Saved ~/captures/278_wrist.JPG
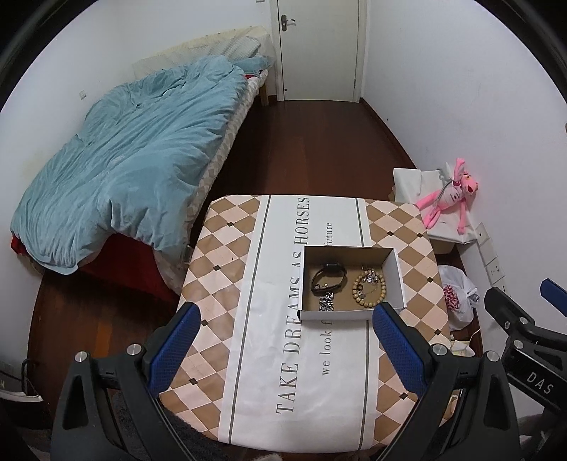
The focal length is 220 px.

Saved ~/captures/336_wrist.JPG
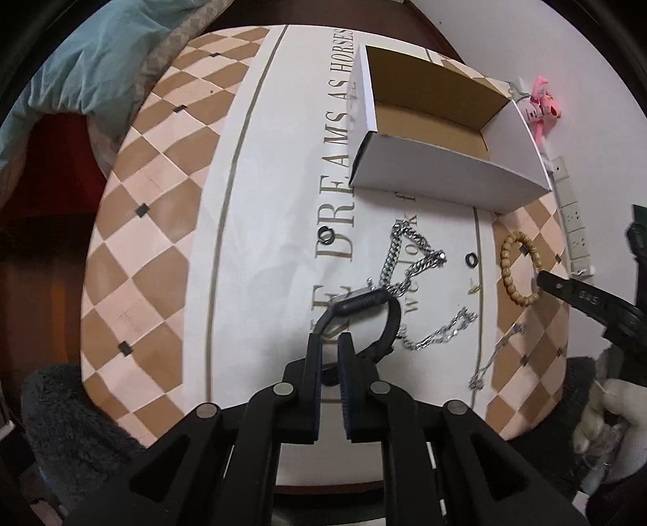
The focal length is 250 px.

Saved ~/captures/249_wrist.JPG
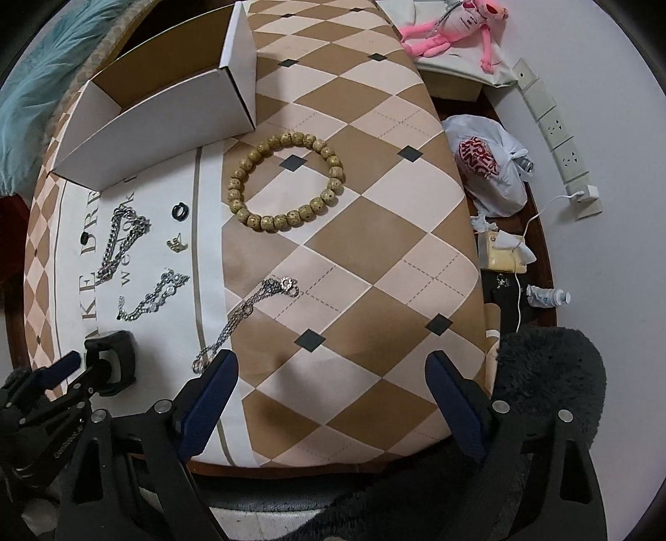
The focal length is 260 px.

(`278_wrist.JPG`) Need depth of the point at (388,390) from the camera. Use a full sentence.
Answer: From the lens, the point at (388,390) is about 29.0 cm away.
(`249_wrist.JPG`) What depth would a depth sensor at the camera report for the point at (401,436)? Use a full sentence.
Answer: The point at (401,436) is at a depth of 15.5 cm.
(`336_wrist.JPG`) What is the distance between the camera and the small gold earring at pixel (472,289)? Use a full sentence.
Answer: The camera is separated from the small gold earring at pixel (472,289) by 19.4 cm.
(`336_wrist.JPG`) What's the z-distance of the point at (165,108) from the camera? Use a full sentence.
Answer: The point at (165,108) has a depth from the camera of 18.7 cm.
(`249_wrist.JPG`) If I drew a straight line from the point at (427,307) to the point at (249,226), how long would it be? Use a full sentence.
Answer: Taking depth into account, the point at (427,307) and the point at (249,226) are 12.7 cm apart.
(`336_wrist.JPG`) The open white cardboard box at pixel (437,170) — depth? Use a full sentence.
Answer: Seen from the camera, the open white cardboard box at pixel (437,170) lies at a depth of 15.6 cm.
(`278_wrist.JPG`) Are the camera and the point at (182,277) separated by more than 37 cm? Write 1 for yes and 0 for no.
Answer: 1
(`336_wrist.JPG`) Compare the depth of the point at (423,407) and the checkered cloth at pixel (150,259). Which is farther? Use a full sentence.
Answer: Between the point at (423,407) and the checkered cloth at pixel (150,259), the one lying at greater depth is the checkered cloth at pixel (150,259).
